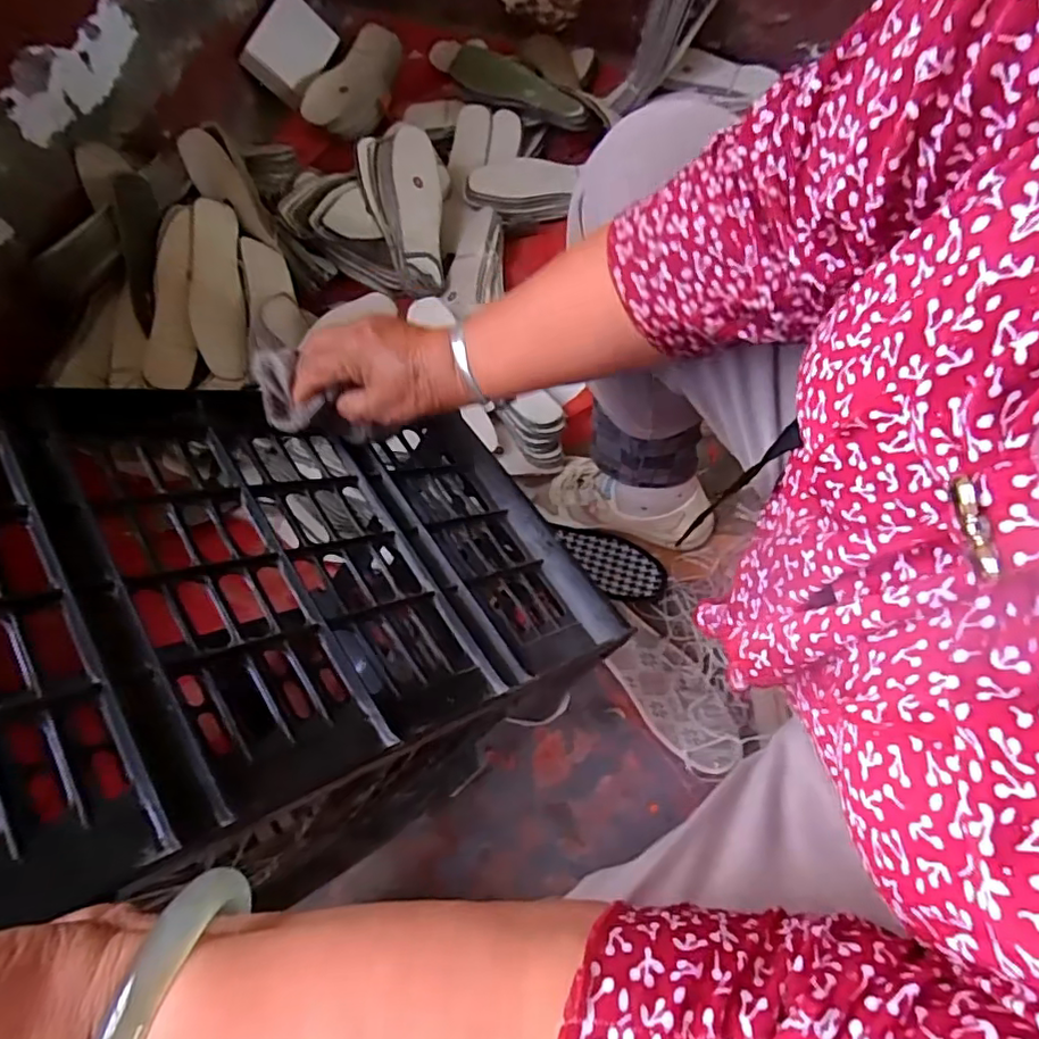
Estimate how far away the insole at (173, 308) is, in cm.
79.4
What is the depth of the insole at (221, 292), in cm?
81.6
